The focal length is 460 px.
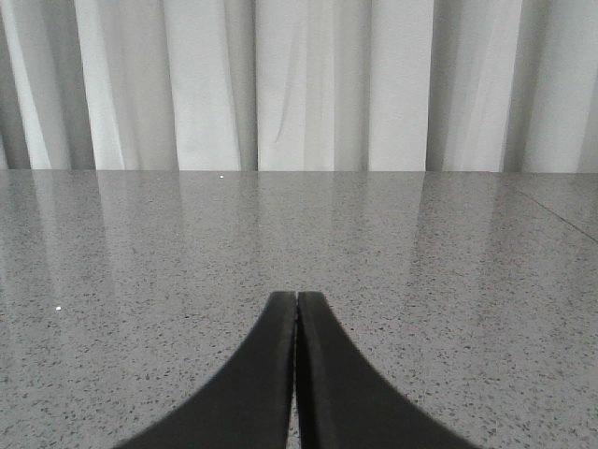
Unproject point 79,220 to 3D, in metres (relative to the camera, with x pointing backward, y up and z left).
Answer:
(-0.541, -0.008, 0.252)

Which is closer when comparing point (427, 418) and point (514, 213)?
point (427, 418)

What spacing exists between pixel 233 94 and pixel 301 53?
0.402ft

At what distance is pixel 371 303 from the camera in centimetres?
37.8

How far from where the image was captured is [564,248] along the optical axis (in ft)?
1.588

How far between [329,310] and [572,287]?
1.272 feet

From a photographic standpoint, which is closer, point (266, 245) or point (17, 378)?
point (17, 378)

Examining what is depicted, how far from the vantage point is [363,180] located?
70.8 centimetres

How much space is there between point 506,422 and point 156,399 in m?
0.201

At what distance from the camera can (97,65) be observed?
0.705 m

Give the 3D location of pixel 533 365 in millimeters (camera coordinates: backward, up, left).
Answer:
(-307, -100, -157)

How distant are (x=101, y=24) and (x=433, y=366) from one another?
0.660 metres

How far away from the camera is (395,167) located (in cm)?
75.5

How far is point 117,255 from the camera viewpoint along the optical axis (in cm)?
45.5

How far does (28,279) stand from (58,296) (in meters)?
0.051

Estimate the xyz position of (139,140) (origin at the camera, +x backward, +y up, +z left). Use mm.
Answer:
(-765, 121, 259)

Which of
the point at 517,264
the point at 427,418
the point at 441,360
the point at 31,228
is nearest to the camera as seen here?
the point at 427,418

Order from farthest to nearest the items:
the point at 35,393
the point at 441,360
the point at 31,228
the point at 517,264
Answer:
the point at 31,228, the point at 517,264, the point at 441,360, the point at 35,393

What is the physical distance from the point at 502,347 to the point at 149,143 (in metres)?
0.626

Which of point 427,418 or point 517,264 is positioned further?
point 517,264

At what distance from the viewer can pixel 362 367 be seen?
80 millimetres

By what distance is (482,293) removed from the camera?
396mm

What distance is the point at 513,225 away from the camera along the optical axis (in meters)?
0.543
